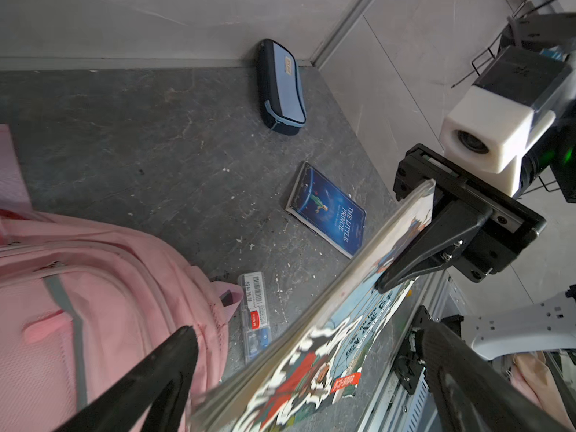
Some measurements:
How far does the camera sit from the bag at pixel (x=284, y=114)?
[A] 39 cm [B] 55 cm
[B] 55 cm
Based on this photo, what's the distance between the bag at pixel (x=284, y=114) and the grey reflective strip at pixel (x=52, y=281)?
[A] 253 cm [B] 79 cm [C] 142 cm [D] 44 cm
[D] 44 cm
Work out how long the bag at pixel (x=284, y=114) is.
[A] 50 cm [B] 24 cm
[B] 24 cm
